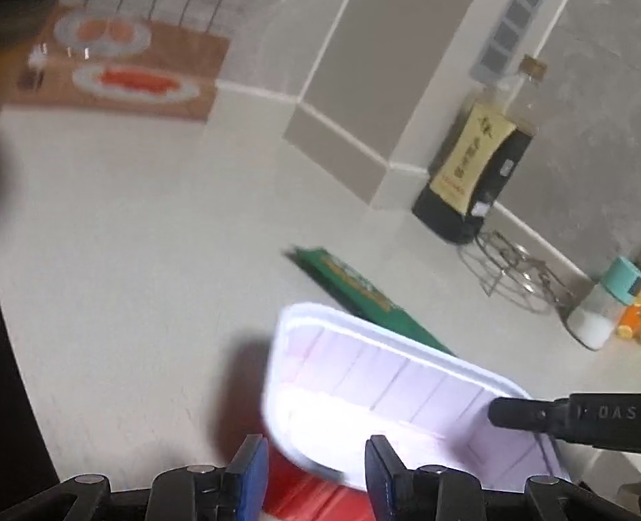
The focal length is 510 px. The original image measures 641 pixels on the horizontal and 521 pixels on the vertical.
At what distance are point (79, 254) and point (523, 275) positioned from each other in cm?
50.7

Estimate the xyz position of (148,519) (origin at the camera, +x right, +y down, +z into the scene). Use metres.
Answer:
(-0.029, 0.043, 0.074)

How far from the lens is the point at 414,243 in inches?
23.39

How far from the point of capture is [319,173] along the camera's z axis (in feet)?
2.18

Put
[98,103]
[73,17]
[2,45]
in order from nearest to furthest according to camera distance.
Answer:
[2,45]
[73,17]
[98,103]

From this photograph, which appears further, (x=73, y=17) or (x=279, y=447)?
(x=73, y=17)

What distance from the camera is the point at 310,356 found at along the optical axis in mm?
277

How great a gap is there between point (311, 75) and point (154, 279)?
48.9 centimetres

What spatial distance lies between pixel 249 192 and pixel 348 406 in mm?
283

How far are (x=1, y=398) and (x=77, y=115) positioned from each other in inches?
15.90

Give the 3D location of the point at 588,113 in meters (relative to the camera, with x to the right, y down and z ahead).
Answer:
(0.369, -0.215, 0.617)

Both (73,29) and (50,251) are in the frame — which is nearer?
(50,251)

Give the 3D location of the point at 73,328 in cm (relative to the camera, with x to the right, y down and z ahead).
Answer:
(-13.5, 3.5, 25.3)

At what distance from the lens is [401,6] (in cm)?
59.7

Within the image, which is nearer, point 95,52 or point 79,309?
point 79,309

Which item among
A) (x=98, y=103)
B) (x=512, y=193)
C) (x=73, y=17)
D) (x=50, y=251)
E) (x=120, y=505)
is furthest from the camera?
(x=512, y=193)

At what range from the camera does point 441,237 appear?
2.135 feet

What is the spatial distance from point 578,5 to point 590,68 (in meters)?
0.10

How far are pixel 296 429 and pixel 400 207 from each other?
0.46 meters

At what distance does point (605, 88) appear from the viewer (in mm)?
595

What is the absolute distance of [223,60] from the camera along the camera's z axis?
61.3 cm

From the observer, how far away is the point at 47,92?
0.48m

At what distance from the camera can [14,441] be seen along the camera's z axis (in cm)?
17.5
